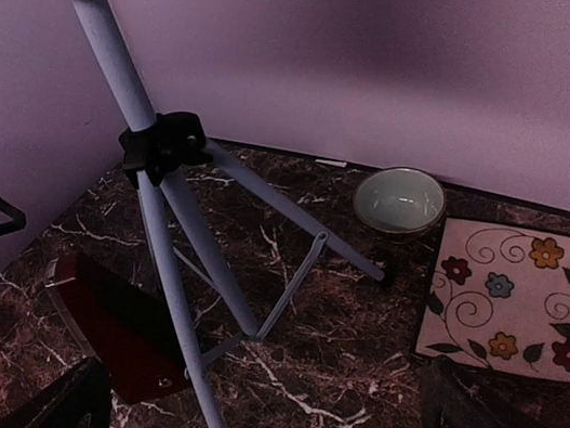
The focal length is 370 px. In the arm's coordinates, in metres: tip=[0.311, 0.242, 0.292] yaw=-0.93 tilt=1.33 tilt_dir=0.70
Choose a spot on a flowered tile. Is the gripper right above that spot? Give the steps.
Flowered tile: at (506, 303)
Where the gripper would land: below the image
Error right in the image ≈ 0.219 m
Error up in the image ≈ 0.153 m
Image right, in the arm's axes = (cos(yaw), sin(yaw)) = (cos(-0.93), sin(-0.93)) = (0.598, -0.802)
Image up, in the arm's axes = (-sin(yaw), cos(yaw)) = (0.802, 0.598)
Move = error right * image right + error up * image up = 0.219 * (0.598, -0.802) + 0.153 * (0.802, 0.598) = (0.254, -0.084) m
Target = tip + move = (0.311, 0.242) + (0.254, -0.084) = (0.565, 0.158) m
Length of the move = sqrt(0.254^2 + (-0.084)^2) = 0.268 m
Lined up (within 0.02 m)? 0.268 >= 0.02, so no
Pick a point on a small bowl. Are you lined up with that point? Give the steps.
Small bowl: at (398, 199)
Where the gripper would land: below the image
Error right in the image ≈ 0.128 m
Error up in the image ≈ 0.332 m
Image right, in the arm's axes = (cos(yaw), sin(yaw)) = (cos(-0.93), sin(-0.93)) = (0.598, -0.802)
Image up, in the arm's axes = (-sin(yaw), cos(yaw)) = (0.802, 0.598)
Move = error right * image right + error up * image up = 0.128 * (0.598, -0.802) + 0.332 * (0.802, 0.598) = (0.343, 0.096) m
Target = tip + move = (0.311, 0.242) + (0.343, 0.096) = (0.654, 0.338) m
Length of the move = sqrt(0.343^2 + 0.096^2) = 0.356 m
Lined up (within 0.02 m)? 0.356 >= 0.02, so no
